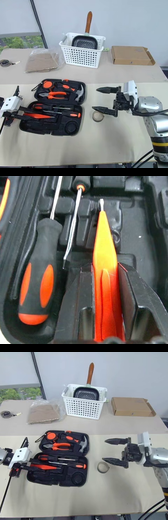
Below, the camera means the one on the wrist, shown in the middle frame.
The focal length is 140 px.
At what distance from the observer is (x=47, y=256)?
114mm

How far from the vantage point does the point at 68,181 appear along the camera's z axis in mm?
152

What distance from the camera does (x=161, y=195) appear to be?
0.402 feet

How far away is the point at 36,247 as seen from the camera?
0.118 metres

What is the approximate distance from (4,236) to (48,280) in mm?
56

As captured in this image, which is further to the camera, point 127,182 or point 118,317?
point 127,182

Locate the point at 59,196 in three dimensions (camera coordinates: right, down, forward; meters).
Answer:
(-0.025, -0.065, 0.143)

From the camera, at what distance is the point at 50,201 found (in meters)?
0.139

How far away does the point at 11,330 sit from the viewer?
3.77 inches

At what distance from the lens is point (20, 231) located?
12.3cm

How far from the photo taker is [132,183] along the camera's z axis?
0.148 metres

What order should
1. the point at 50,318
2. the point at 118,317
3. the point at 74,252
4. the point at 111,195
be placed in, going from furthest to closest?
the point at 111,195 > the point at 74,252 > the point at 50,318 > the point at 118,317

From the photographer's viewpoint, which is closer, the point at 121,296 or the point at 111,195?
the point at 121,296

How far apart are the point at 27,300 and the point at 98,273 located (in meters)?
0.056

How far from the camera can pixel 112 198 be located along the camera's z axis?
0.153 m

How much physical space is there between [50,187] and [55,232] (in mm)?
60

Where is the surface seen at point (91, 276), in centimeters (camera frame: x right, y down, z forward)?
(0.4, 0.9, 7.6)

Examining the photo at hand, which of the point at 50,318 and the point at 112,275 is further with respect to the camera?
the point at 50,318

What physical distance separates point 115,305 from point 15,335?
0.071 meters

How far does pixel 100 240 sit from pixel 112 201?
0.187ft

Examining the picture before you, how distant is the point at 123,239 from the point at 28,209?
9.5 centimetres

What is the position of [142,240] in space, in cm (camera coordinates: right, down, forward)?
(5.8, -2.0, 13.3)

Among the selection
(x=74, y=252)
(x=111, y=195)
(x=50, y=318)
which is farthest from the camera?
(x=111, y=195)
